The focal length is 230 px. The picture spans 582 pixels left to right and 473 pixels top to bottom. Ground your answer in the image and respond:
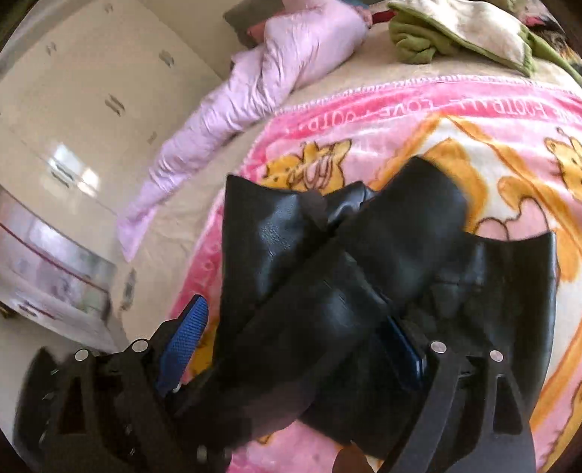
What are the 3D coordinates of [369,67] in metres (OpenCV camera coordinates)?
(0.265, -0.570, 0.592)

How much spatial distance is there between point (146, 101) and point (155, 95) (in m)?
0.123

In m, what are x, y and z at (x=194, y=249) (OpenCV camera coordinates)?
(-0.240, 0.033, 0.537)

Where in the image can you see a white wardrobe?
(66,104)

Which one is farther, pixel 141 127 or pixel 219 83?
pixel 219 83

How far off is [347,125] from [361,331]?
0.465 metres

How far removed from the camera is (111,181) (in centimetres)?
152.9

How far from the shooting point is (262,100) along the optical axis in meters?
0.686

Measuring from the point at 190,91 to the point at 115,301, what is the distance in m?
2.273

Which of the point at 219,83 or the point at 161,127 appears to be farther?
the point at 219,83

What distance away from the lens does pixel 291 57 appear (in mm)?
603

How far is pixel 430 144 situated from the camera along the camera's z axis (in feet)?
1.036

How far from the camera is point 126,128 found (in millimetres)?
1539

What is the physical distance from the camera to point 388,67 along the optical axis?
53.8 centimetres

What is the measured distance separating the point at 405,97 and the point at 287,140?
30.5 centimetres

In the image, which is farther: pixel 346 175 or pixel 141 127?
pixel 141 127

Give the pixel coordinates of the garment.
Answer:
(366, 262)

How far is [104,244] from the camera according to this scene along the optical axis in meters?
1.534

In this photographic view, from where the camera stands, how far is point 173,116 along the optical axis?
1904mm
